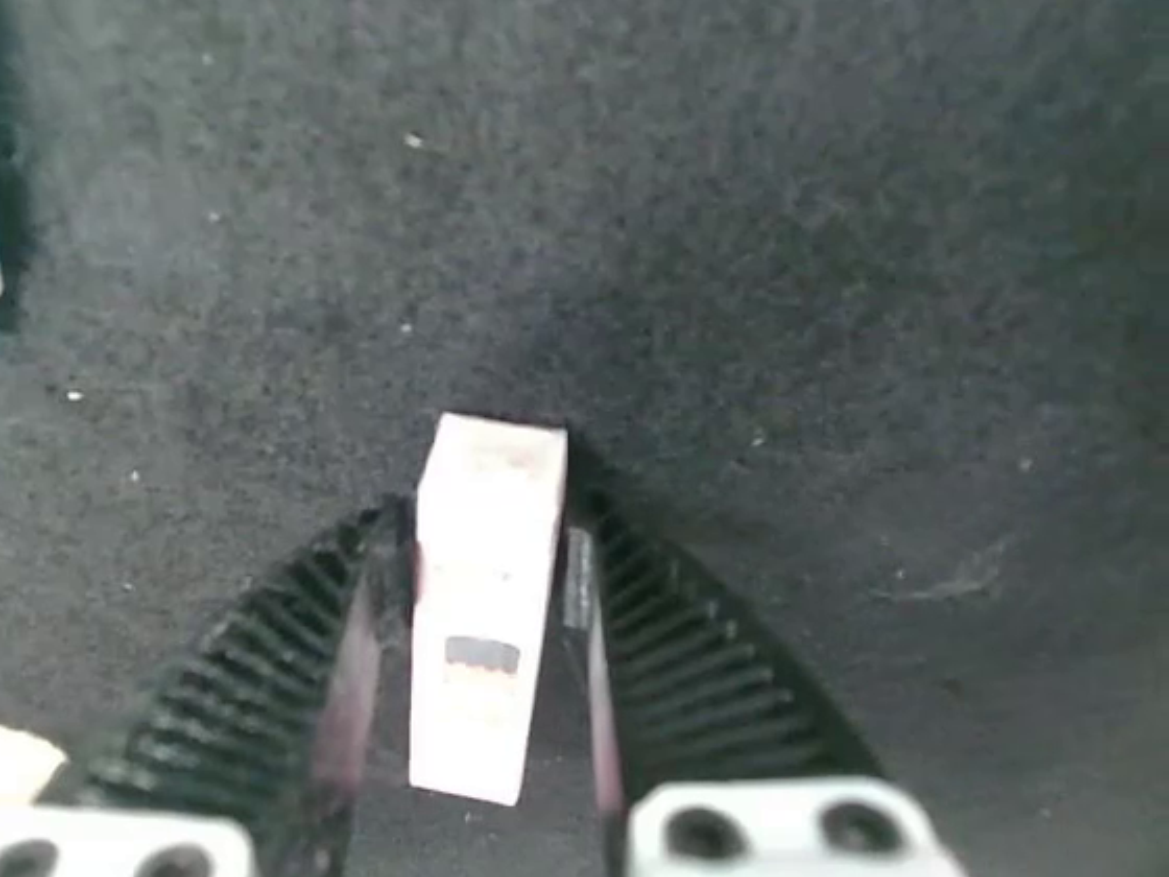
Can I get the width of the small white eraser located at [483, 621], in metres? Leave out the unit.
0.017
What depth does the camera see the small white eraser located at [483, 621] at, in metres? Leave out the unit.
0.120
